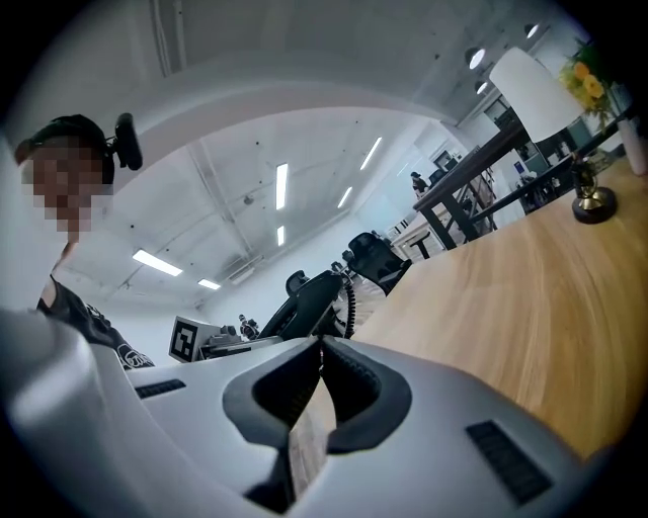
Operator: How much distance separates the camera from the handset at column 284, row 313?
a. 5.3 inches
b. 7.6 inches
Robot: b
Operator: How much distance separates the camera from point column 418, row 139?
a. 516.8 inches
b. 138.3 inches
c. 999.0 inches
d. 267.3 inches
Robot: b
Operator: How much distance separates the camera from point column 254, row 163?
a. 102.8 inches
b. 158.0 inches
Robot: a
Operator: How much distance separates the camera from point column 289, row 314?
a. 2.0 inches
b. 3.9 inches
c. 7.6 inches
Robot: c
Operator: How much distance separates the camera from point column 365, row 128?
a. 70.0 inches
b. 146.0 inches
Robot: b
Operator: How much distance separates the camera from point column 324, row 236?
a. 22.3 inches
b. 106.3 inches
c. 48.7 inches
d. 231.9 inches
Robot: d
